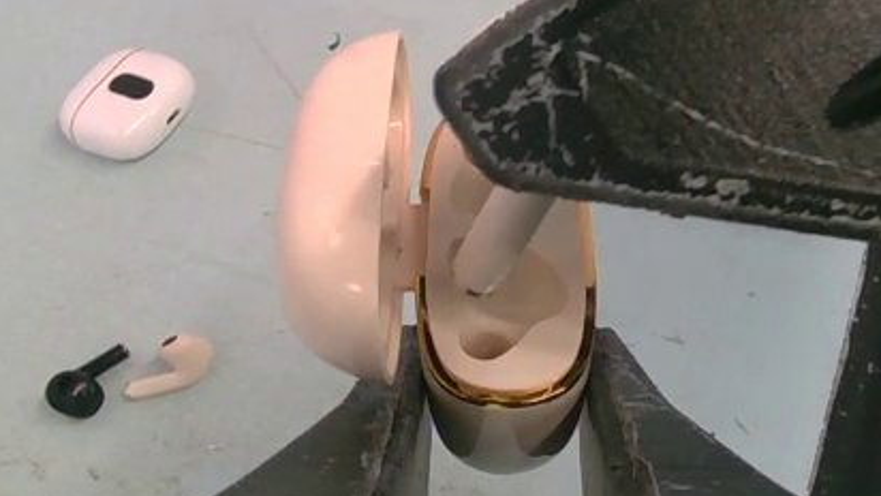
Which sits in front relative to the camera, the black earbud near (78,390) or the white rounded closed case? black earbud
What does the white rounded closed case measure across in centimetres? 5.2
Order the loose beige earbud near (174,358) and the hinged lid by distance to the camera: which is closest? hinged lid
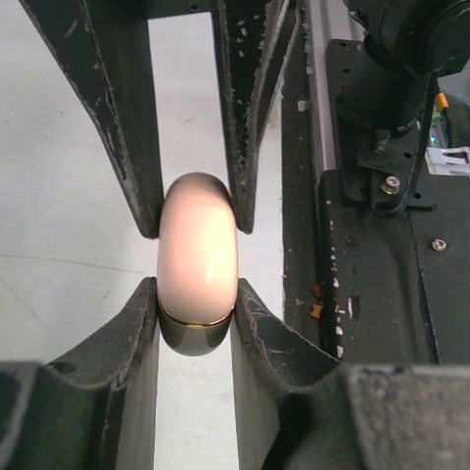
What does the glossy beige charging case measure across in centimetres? 2.2
